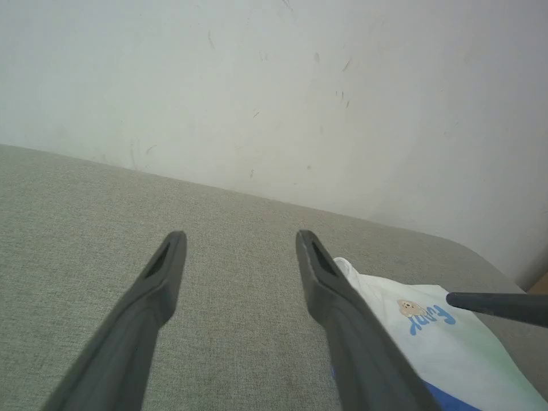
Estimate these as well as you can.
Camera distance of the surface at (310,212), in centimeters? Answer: 51.8 centimeters
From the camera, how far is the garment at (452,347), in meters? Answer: 0.249 meters
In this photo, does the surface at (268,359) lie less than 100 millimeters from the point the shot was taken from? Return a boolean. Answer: false
